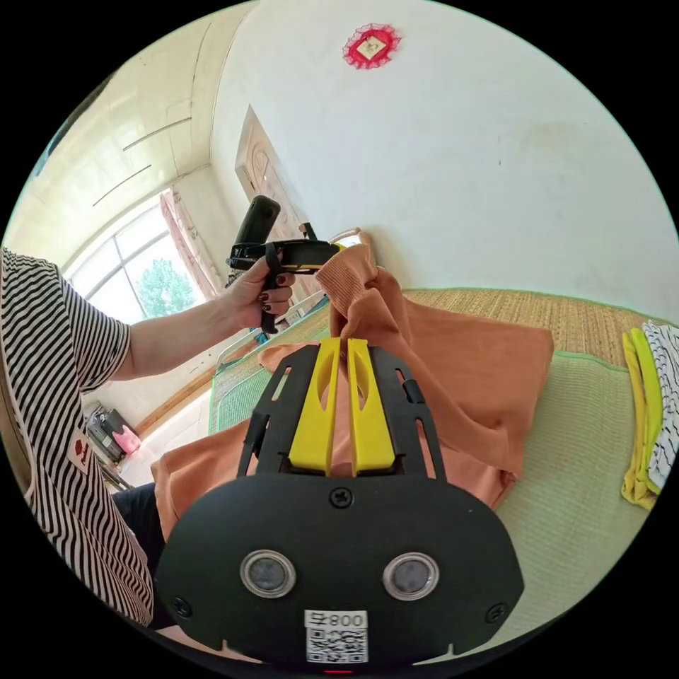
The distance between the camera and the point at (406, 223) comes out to 799 mm.
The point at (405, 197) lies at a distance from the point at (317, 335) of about 794 mm.
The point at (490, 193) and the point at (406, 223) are 417 mm apart.
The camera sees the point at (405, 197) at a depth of 709 mm.
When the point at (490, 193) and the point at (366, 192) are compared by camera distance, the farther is the point at (366, 192).
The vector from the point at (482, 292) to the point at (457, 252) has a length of 197 mm.
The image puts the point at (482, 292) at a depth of 675 mm.
